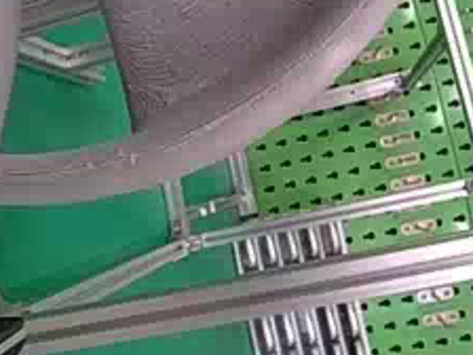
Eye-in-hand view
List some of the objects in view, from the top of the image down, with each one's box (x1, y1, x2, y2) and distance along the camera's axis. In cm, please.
- aluminum profile frame: [19, 36, 114, 85], 44.7 cm
- aluminum profile frame: [300, 38, 448, 114], 101.3 cm
- aluminum profile frame: [163, 180, 190, 239], 65.0 cm
- aluminum profile frame: [17, 241, 190, 315], 38.8 cm

